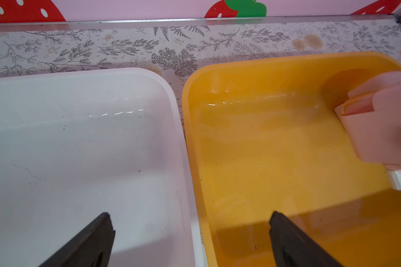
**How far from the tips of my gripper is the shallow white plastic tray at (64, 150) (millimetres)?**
220 mm

